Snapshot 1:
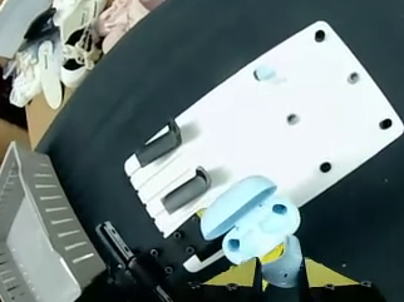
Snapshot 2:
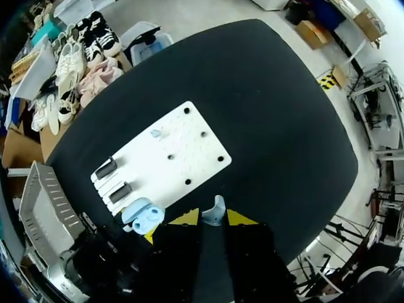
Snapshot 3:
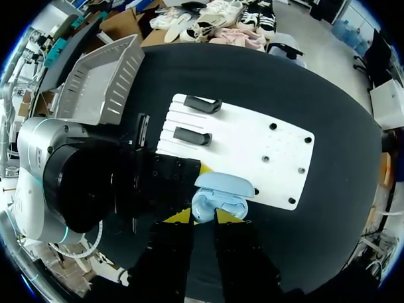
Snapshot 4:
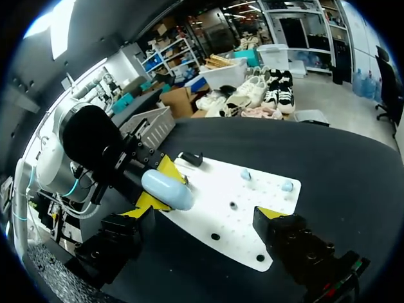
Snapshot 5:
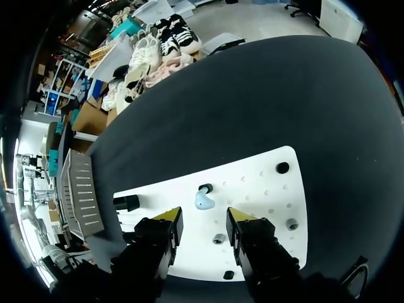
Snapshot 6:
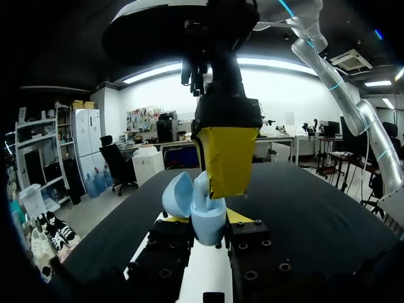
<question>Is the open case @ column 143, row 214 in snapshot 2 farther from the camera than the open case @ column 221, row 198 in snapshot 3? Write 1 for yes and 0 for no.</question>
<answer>1</answer>
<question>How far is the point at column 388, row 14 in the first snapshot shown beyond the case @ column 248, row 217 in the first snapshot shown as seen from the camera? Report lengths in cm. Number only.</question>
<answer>8.8</answer>
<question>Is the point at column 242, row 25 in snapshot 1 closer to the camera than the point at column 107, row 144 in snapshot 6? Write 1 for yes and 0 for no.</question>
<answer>1</answer>
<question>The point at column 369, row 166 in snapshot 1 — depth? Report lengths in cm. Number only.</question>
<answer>23.7</answer>
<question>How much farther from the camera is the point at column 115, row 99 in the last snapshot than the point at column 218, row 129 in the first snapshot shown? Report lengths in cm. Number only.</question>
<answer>254.9</answer>
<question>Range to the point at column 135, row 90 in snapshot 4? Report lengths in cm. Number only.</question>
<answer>296.5</answer>
